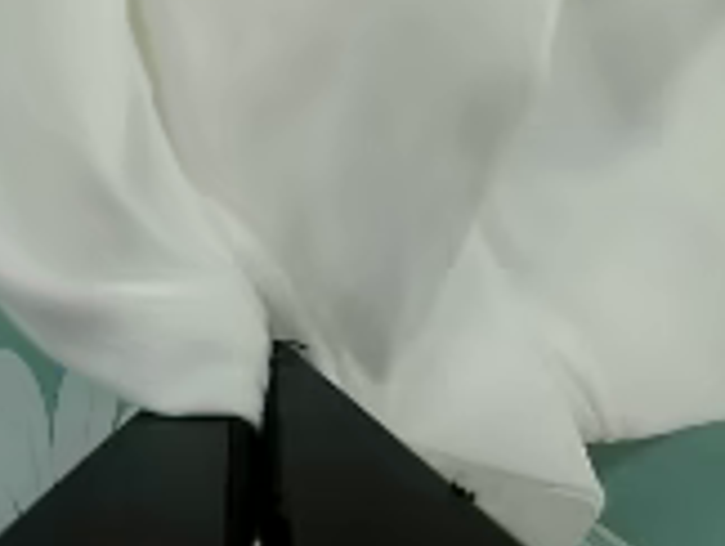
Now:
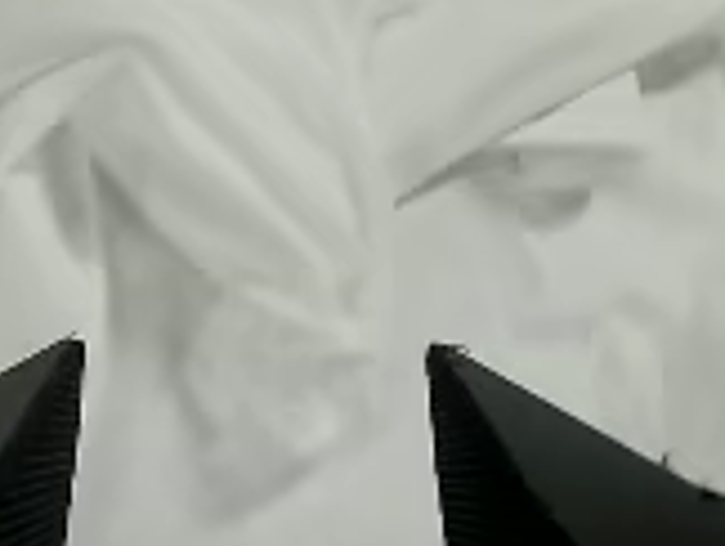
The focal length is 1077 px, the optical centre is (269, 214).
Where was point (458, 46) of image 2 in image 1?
out of view
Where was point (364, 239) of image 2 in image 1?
out of view
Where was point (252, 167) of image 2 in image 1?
out of view
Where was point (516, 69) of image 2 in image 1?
out of view
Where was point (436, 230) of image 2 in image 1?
out of view
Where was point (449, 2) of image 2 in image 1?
out of view
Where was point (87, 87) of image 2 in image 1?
out of view
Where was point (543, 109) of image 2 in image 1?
out of view
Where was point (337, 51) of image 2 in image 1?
out of view
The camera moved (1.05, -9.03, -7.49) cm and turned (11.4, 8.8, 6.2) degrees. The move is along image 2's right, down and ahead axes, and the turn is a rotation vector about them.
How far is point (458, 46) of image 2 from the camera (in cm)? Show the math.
In image 1: out of view, so can't triangulate
Depth by eye ≈ 38.3 cm
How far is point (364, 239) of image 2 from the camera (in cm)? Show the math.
In image 1: out of view, so can't triangulate
Depth by eye ≈ 35.9 cm
